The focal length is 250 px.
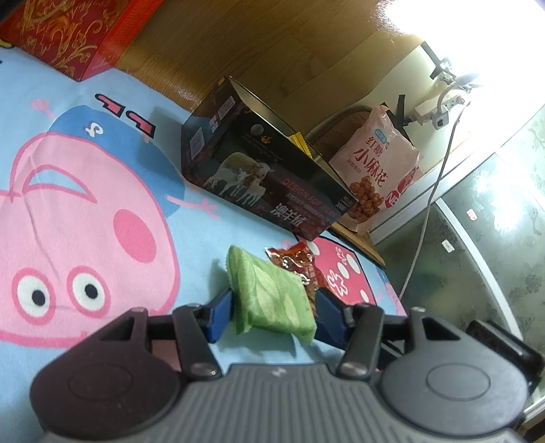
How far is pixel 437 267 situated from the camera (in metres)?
0.595

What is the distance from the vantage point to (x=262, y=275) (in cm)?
15.8

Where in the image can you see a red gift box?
[68,34]

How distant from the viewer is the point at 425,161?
2.048 ft

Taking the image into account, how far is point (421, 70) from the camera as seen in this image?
15.43 inches

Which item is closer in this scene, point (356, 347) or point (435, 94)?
point (356, 347)

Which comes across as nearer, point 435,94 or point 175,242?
point 175,242

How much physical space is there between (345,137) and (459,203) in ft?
1.366

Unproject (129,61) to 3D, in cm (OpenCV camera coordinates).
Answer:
(-21.0, -24.2, 24.6)

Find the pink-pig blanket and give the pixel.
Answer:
(102, 204)

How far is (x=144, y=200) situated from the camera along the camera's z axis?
0.156m

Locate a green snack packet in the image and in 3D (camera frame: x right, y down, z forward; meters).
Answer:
[273,296], at (-0.004, 0.039, 0.154)

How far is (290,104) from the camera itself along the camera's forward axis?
40.0 cm

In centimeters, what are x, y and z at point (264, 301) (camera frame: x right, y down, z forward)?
(-0.8, 4.0, 14.6)

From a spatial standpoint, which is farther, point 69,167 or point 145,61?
point 145,61

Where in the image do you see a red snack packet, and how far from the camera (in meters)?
(300, 266), 0.251 meters

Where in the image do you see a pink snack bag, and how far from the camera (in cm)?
[382,170], 46.9 cm

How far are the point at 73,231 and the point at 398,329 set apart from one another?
0.533 ft

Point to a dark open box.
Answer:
(266, 170)

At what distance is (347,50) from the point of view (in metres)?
0.318

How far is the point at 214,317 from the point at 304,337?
3.32 inches

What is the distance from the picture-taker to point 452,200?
1.989ft

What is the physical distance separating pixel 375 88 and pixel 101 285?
52.2cm
